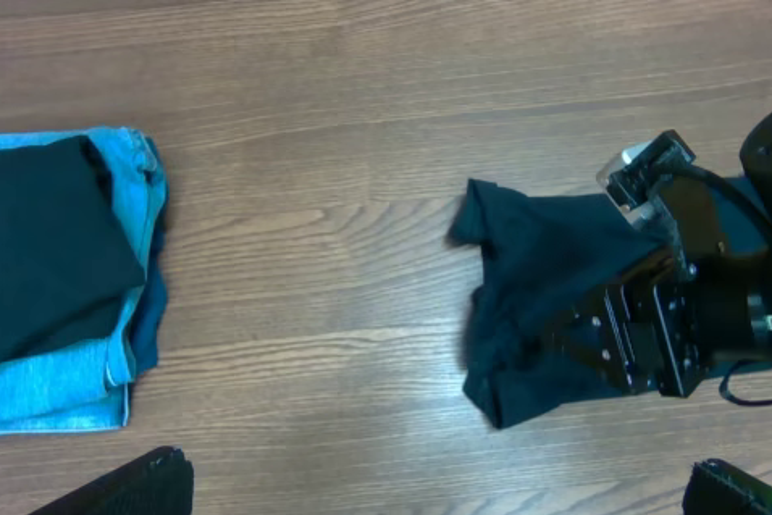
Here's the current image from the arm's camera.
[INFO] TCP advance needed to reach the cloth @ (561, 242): 0.403 m.
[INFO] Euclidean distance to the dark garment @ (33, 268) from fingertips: 0.415 m.
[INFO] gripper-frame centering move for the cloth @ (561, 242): 0.113 m right and 0.108 m down.
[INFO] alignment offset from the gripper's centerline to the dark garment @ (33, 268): 0.299 m left and 0.080 m down.
